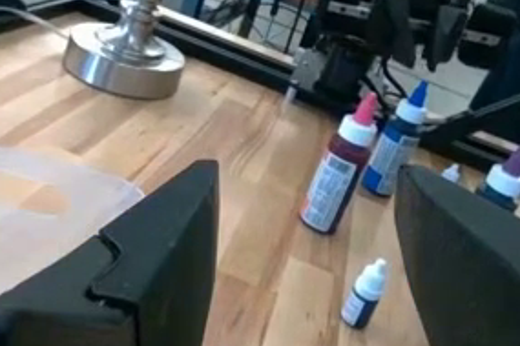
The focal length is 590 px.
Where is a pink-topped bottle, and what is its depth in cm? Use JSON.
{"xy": [347, 150], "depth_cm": 46.5}
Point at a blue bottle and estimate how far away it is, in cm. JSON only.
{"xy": [396, 146], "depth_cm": 57.4}
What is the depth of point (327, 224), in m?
0.485
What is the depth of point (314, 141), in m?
0.670
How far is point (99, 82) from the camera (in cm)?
58.9
